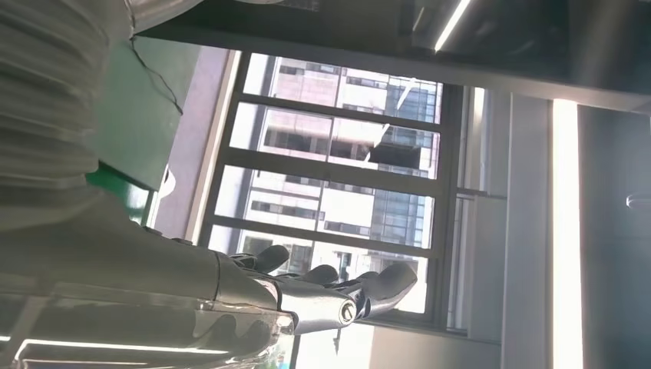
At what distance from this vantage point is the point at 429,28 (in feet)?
1.448

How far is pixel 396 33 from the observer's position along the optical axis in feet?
1.445

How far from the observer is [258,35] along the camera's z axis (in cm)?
42.9

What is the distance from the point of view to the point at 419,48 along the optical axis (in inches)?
17.26

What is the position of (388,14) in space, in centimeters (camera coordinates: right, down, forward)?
(8.6, -23.3, 43.9)

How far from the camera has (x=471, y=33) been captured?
44.4cm

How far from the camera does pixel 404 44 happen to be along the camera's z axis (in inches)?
17.32

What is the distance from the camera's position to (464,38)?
0.443m

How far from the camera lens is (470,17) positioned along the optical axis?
1.467 feet

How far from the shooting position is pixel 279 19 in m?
0.427
